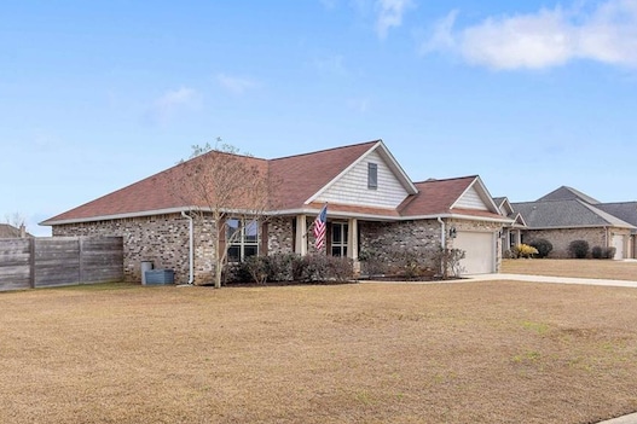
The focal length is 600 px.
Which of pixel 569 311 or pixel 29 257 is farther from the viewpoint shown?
pixel 29 257

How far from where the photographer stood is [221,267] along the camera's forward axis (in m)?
21.3

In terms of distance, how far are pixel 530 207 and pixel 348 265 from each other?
132 feet

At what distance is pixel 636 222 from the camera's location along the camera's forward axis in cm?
5696

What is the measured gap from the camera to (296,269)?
2279 cm

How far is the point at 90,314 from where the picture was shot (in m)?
13.5

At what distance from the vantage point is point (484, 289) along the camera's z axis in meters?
20.7

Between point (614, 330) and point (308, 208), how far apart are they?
42.3ft

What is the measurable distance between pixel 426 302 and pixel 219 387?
992cm

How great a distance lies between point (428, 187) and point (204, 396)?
24.3 meters

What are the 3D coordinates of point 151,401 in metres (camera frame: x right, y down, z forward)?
(-1.81, 2.06, 6.52)

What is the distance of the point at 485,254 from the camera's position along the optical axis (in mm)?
29997

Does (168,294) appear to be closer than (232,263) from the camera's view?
Yes

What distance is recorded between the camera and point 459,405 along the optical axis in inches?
266

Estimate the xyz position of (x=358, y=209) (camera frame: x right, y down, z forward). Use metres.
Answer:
(1.71, -0.10, 25.79)

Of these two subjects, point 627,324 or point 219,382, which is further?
point 627,324

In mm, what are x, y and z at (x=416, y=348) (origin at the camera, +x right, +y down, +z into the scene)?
(1578, 2203, 9768)

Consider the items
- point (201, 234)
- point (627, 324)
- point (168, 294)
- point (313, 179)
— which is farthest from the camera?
point (313, 179)

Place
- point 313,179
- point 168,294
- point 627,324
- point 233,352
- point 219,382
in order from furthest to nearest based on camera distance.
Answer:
point 313,179
point 168,294
point 627,324
point 233,352
point 219,382

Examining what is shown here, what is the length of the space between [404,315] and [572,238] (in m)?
44.3

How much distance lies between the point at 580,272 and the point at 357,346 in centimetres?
2501

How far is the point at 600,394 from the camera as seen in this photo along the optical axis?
7.48 meters

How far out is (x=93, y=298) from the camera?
17.1 metres
